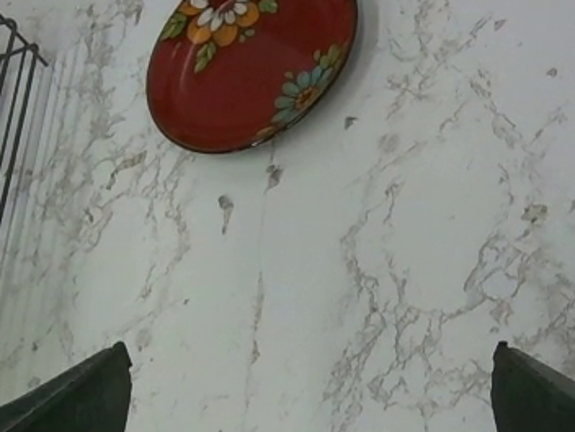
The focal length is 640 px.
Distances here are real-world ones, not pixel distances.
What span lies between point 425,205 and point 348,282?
60 millimetres

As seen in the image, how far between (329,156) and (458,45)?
0.10 meters

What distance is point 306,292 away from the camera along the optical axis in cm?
36.3

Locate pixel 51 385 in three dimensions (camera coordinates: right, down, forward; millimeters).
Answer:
(-43, 31, 117)

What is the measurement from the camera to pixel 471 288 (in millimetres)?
321

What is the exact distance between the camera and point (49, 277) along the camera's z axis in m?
0.46

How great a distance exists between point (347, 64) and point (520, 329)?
202 mm

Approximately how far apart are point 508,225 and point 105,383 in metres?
0.25

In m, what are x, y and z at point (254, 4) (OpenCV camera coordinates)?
(-0.023, -0.147, 0.462)

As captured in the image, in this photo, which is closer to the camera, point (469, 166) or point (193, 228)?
point (469, 166)

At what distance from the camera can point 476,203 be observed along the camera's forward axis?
0.34 m

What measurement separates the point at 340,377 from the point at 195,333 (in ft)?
0.33

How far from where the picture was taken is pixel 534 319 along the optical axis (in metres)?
0.30

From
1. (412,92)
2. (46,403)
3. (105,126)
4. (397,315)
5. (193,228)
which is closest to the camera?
(46,403)

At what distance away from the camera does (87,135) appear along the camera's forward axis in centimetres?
50.3

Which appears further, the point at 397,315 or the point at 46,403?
the point at 397,315

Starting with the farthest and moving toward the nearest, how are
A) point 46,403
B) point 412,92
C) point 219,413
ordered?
point 412,92
point 219,413
point 46,403

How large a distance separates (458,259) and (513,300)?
36 mm

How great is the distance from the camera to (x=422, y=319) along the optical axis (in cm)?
32.6

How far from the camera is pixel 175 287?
40.8 cm

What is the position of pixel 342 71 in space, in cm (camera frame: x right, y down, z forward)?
(3.5, -9.1, 41.3)

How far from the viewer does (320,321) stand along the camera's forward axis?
35.2cm

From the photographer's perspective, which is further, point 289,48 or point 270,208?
point 289,48
